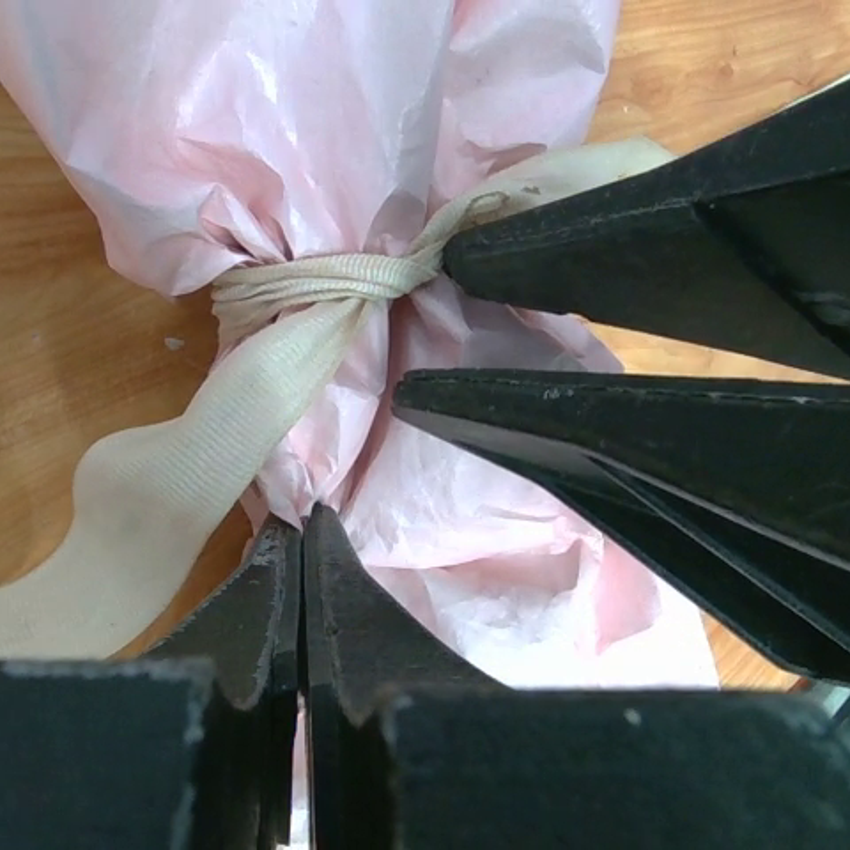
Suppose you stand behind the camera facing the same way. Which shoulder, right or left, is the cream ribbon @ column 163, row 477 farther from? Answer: right
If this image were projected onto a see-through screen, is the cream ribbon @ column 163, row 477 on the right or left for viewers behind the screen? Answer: right
